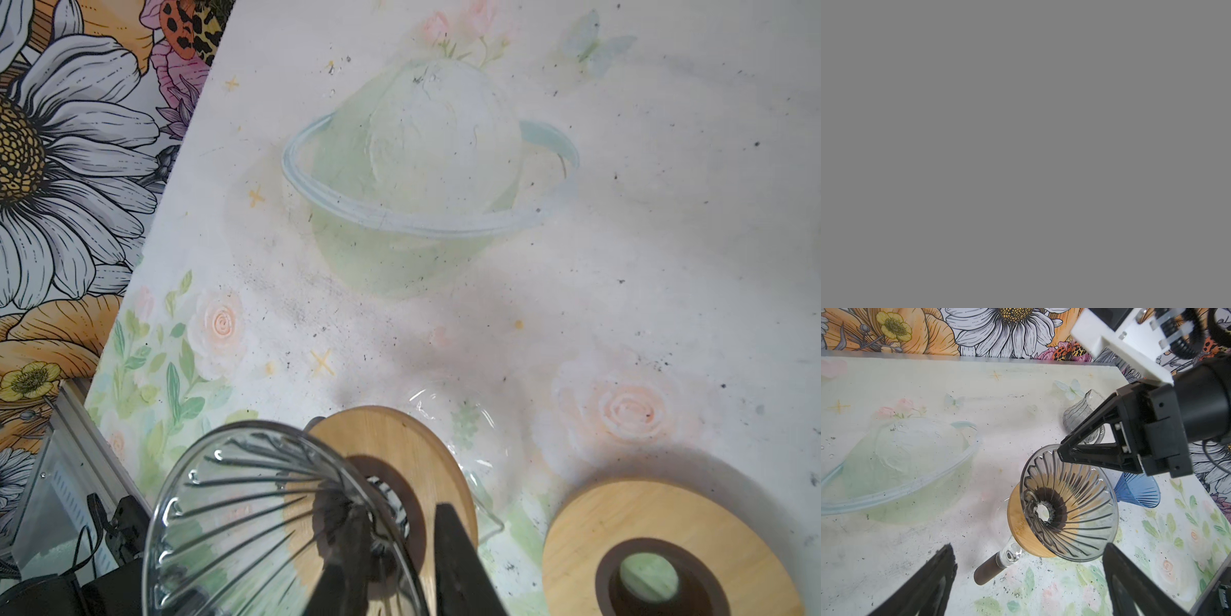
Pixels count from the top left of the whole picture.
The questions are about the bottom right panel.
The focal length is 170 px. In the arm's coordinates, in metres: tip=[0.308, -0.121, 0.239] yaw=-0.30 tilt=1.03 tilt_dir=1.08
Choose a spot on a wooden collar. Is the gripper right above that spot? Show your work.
Wooden collar: pixel (1014, 521)
Where the gripper would land: (992, 562)
Offset right in the image ≈ 0.018 m
Offset up in the image ≈ 0.039 m
Image right, in the arm's axes = (cos(yaw), sin(yaw)) = (cos(-0.30), sin(-0.30)) = (0.955, -0.296)
Image up, in the arm's axes = (-sin(yaw), cos(yaw)) = (0.296, 0.955)
Move = offset right * image right + offset up * image up = 0.018 * (0.955, -0.296) + 0.039 * (0.296, 0.955) = (0.029, 0.032) m
Goal = tip + move = (0.308, -0.121) + (0.029, 0.032) = (0.337, -0.089) m
Length of the move = sqrt(0.029^2 + 0.032^2) = 0.043 m
Lined up (within 0.02 m)? 0.043 >= 0.02, so no
